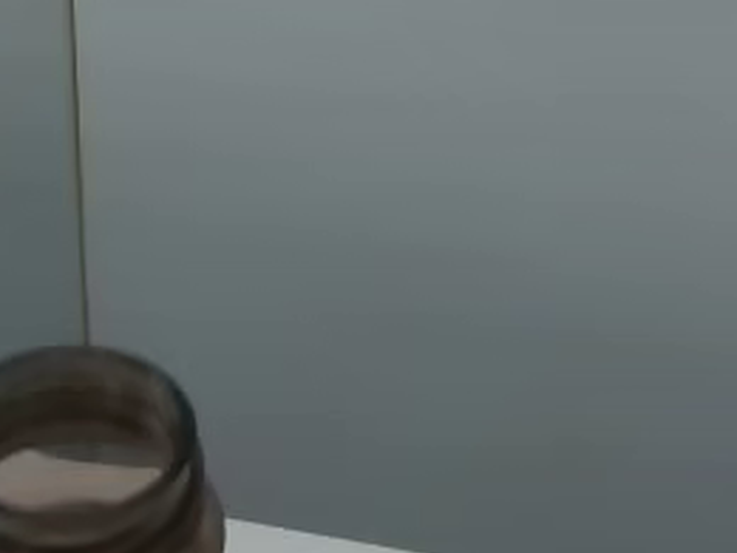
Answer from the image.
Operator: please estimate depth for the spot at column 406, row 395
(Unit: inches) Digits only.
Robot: 27.4
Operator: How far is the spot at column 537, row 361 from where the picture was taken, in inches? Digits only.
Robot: 26.4
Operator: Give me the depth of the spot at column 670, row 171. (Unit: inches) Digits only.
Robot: 23.9
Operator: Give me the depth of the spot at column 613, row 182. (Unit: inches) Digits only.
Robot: 24.2
